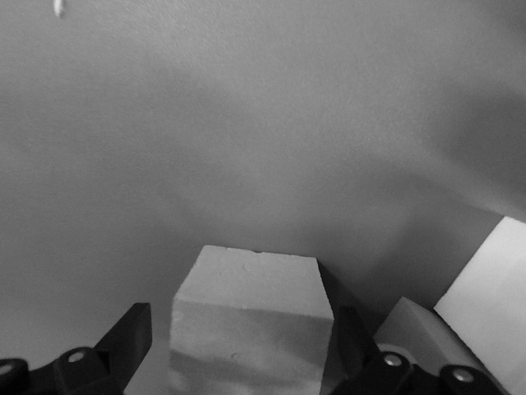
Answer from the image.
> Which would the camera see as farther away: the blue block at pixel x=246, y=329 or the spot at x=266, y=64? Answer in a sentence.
That would be the spot at x=266, y=64.
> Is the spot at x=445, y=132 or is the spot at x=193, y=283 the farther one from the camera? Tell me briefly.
Probably the spot at x=445, y=132.
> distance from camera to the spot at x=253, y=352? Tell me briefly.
Depth: 12.3 centimeters.
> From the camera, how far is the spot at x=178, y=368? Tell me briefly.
Approximately 12.5 centimeters.
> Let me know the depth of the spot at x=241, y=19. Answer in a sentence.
The camera is 15.1 centimeters from the spot at x=241, y=19.
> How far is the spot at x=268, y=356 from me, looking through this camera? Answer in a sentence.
It's 12.3 centimeters away.
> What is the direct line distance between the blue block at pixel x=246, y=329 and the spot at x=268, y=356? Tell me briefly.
Straight line: 1.4 centimeters.
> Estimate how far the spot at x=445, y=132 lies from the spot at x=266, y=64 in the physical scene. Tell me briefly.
Just about 9.6 centimeters.
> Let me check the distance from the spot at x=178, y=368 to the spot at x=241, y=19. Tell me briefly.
Somewhere around 15.7 centimeters.
